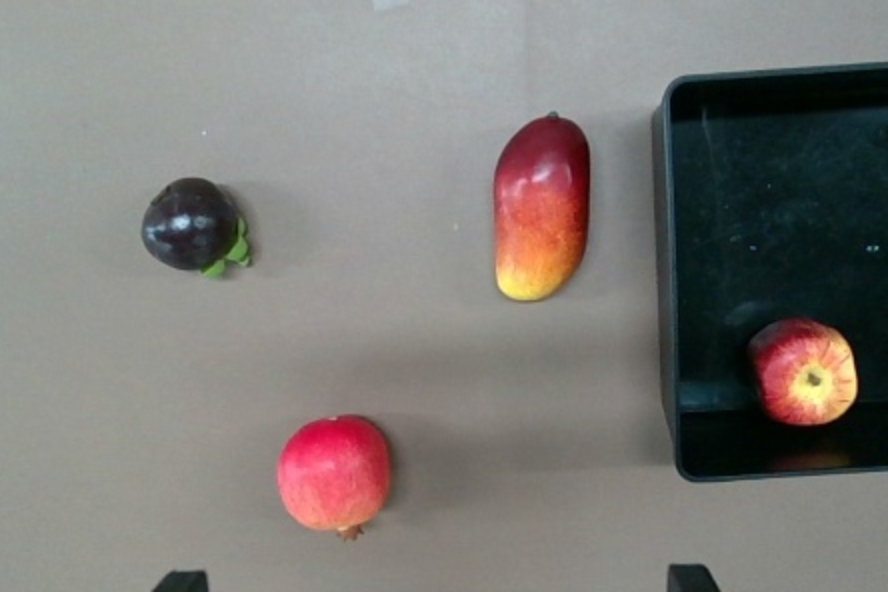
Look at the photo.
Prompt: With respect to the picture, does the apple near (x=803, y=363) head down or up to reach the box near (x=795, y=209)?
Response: Up.

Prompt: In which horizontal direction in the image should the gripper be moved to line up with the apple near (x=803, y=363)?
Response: Right.

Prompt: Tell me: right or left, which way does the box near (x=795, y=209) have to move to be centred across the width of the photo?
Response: Left.

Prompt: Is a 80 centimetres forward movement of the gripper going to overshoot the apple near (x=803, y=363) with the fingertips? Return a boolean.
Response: True

